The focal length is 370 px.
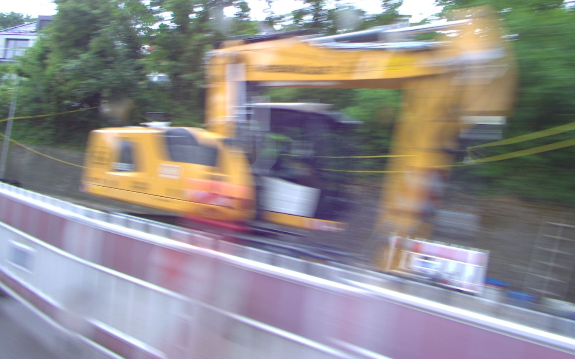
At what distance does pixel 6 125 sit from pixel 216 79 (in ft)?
57.9

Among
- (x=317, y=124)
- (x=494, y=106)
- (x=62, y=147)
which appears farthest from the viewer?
(x=62, y=147)

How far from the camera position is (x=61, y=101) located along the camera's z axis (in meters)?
16.4

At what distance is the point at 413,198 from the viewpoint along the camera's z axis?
154 inches

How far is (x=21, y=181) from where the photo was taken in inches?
656

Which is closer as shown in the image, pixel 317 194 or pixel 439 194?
pixel 439 194

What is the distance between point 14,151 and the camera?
57.1ft

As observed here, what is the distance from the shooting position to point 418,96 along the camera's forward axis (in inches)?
160

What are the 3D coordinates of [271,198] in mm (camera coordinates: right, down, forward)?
(-245, 289, 5766)

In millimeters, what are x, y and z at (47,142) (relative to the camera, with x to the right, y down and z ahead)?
(-10587, -1558, 16691)

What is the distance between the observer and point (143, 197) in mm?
5235

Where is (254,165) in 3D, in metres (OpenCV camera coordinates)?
(-0.47, -0.19, 5.32)

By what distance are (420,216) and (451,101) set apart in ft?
3.94

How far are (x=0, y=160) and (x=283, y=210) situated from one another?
17713mm

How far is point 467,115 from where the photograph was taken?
369 cm

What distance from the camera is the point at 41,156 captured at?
16.8m

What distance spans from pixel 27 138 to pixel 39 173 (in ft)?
7.84

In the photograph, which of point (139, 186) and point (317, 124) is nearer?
point (139, 186)

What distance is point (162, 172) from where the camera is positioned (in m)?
5.06

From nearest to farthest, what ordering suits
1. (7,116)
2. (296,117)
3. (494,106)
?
(494,106) → (296,117) → (7,116)

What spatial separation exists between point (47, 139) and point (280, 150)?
14.4m

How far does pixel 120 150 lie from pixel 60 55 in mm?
11619

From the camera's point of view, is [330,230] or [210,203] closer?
[210,203]
